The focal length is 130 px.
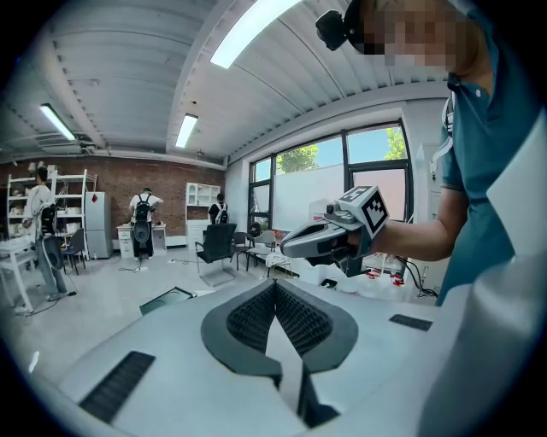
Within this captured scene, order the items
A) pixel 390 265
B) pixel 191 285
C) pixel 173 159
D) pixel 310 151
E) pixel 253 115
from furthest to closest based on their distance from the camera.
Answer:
pixel 173 159
pixel 310 151
pixel 253 115
pixel 191 285
pixel 390 265

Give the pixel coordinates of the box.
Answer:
[167, 299]

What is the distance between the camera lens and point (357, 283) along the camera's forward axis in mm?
1626

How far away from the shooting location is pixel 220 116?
7.735 feet

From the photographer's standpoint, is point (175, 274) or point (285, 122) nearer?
point (175, 274)

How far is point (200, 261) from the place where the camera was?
314.5 cm

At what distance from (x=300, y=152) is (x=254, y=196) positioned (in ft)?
7.285

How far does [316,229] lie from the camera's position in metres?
0.256

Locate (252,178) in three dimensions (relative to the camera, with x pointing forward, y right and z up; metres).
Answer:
(4.510, -0.802, 1.295)

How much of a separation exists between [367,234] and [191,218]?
5.215 m

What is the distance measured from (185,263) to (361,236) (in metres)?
3.886

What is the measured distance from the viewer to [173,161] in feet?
11.732

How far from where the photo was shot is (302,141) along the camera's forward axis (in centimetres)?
292.2

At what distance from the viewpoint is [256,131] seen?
310.0 centimetres

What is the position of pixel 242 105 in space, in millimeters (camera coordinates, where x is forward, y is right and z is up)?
(2095, -656, 2212)

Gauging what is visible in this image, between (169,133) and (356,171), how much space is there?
14.456 ft

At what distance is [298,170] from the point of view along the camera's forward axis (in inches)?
125.60

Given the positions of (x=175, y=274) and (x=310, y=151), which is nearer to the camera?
(x=175, y=274)
